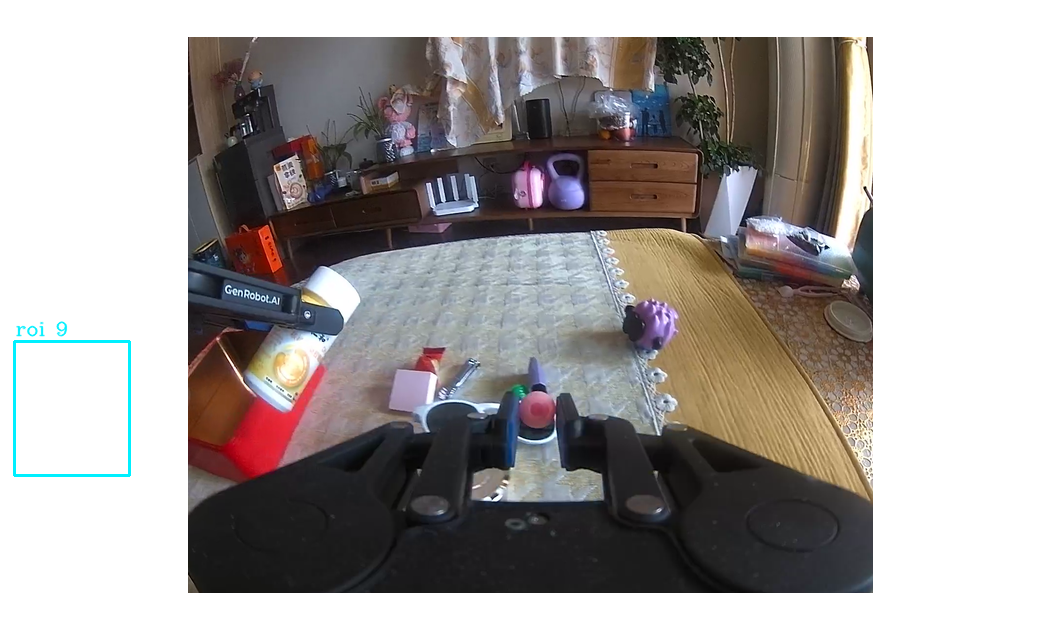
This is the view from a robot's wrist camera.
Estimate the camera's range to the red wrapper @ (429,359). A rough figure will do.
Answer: 360 millimeters
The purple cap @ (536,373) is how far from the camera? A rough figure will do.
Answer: 327 millimeters
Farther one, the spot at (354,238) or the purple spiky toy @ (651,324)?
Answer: the spot at (354,238)
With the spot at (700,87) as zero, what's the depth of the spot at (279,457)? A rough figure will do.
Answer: -1050 millimeters
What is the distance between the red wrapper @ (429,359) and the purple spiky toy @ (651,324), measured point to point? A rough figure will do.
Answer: 224 millimeters
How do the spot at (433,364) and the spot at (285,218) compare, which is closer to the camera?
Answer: the spot at (433,364)
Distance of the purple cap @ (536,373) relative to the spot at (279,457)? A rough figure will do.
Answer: 275 millimeters
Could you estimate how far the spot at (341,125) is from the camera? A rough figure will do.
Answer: 1811 millimeters
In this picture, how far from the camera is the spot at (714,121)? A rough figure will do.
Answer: 1378 millimeters
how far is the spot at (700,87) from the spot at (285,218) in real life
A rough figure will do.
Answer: 2440 millimeters
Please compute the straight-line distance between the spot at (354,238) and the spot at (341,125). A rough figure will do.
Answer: 735 millimeters
